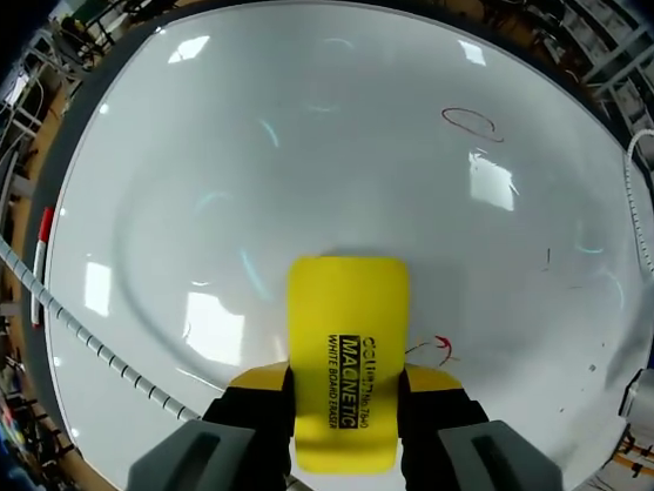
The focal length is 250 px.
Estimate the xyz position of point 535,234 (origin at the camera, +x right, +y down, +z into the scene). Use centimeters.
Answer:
(14.4, -1.0, 12.6)

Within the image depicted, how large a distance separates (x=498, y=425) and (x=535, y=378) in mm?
130

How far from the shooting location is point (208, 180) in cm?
13.5

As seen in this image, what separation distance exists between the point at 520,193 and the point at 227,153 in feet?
0.646

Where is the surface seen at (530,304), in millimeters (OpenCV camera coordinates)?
(133, 37, 119)

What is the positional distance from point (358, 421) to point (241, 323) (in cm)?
7.6

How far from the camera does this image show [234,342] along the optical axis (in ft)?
0.392

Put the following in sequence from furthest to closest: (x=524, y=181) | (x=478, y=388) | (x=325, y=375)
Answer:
1. (x=524, y=181)
2. (x=478, y=388)
3. (x=325, y=375)

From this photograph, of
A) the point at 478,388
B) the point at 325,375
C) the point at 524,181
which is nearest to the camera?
the point at 325,375

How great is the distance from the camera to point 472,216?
129mm

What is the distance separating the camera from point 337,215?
0.425 feet

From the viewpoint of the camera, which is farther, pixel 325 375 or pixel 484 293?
pixel 484 293

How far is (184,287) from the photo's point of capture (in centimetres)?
12.4

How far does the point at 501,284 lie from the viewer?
12.2 cm

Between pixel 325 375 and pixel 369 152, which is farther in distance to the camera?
pixel 369 152

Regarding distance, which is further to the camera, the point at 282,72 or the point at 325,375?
the point at 282,72

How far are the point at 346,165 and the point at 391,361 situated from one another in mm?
103

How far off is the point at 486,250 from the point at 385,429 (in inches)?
4.43

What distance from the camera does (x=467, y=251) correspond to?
0.125m

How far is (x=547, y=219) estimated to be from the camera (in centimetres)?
12.8

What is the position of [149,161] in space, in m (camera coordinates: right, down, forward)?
(-0.130, -0.062, 0.139)

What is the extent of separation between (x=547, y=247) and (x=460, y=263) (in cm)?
8.3

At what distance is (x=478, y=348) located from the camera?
0.116 metres
